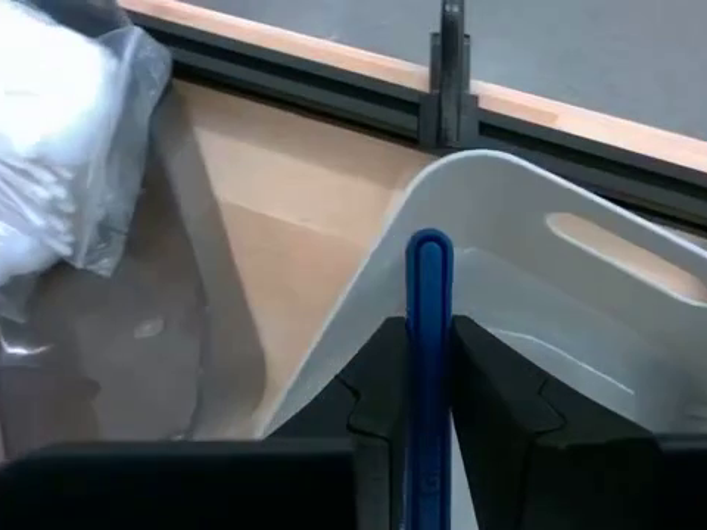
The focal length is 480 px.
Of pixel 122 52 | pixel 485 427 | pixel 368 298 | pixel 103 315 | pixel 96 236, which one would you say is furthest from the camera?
pixel 103 315

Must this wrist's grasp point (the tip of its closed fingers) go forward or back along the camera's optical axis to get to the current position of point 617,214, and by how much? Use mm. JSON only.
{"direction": "forward", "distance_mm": 19}

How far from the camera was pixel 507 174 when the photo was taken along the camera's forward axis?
13.9 cm

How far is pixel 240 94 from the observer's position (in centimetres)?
24.4

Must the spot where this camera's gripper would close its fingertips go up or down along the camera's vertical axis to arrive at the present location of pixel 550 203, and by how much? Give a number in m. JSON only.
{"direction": "up", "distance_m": 0.036}

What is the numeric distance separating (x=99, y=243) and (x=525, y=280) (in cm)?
17.9

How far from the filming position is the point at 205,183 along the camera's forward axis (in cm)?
23.7

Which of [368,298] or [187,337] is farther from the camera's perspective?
[187,337]

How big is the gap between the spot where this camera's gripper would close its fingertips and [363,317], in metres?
0.04

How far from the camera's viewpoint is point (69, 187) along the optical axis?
19.1 centimetres

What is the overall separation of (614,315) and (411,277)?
0.14 m

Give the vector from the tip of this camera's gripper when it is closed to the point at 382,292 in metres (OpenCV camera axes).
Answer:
(-0.010, -0.009, 0.043)

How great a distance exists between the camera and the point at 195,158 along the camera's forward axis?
0.24 meters

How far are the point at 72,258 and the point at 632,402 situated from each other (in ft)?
0.78

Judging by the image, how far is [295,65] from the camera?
22.3 cm

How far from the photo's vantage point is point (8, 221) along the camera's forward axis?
0.20 m

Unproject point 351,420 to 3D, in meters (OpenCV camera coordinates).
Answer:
(0.000, 0.020, 0.063)

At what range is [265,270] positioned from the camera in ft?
0.73

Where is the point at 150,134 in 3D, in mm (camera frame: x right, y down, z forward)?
(-76, -49, 187)

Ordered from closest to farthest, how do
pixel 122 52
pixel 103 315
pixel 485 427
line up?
pixel 485 427 → pixel 122 52 → pixel 103 315

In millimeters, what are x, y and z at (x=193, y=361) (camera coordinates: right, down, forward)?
(-71, 43, 220)

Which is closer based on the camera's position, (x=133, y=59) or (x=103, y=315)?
(x=133, y=59)

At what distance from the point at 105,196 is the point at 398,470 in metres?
0.17

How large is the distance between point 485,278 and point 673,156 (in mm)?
101

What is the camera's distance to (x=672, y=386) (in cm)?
18.6

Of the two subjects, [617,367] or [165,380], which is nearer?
[617,367]

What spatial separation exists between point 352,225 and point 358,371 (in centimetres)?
14.8
